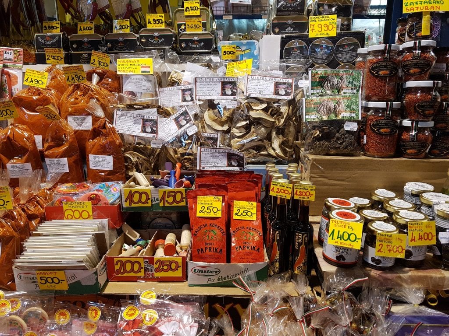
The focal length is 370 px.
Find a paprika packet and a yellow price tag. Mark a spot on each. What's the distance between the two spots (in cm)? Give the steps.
Paprika packet: pixel (208, 227), depth ~ 96.3 cm
Yellow price tag: pixel (345, 234), depth ~ 82.0 cm
Difference across the image ~ 30.9 cm
Depth difference = 96.3 - 82.0 = 14.3 cm
Straight-line distance = sqrt(difference across the image**2 + depth difference**2) = sqrt(30.9**2 + 14.3**2) = 34.0 cm
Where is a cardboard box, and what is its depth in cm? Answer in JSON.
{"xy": [145, 261], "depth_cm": 96.0}
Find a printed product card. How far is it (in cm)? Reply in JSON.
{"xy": [335, 82], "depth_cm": 109.5}
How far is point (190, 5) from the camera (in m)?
1.530
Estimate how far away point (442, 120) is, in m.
1.046
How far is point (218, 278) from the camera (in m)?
0.936
